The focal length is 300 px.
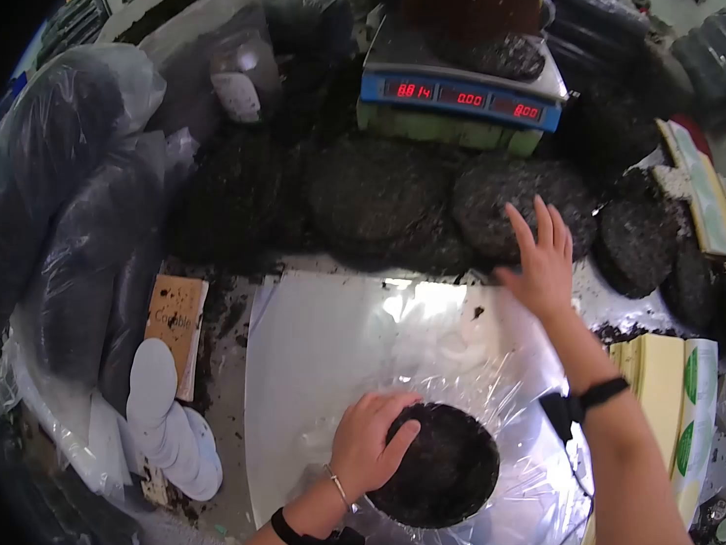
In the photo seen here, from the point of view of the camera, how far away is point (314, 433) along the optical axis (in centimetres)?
38.8

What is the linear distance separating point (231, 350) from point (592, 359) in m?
0.519

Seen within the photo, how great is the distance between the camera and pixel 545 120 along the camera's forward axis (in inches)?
15.48

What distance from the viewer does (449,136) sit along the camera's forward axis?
53.1 cm

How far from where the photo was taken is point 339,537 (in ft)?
0.896

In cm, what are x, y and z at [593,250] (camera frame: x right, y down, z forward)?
(41.5, -4.5, 43.5)

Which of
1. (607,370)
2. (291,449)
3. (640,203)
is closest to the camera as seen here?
(607,370)

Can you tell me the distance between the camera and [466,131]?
505 millimetres

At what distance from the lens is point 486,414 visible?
32.6 centimetres

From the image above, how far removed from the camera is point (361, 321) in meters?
0.433

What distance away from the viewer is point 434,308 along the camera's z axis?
43.7 cm

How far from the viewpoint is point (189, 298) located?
0.469 metres

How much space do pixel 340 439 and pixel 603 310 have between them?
1.617 feet

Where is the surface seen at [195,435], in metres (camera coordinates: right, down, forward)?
(-0.287, 0.251, 0.383)

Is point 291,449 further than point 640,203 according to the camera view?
No

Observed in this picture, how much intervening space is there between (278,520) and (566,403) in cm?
36.7

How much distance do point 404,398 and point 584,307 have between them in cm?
36.4

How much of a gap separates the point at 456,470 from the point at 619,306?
1.395ft

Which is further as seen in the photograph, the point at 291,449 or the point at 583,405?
the point at 291,449

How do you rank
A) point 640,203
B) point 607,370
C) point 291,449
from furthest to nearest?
point 640,203 > point 291,449 > point 607,370

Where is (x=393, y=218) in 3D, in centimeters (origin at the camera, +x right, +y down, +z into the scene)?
(4.1, -7.4, 41.4)

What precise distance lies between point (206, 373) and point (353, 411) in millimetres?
273

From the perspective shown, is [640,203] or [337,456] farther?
[640,203]
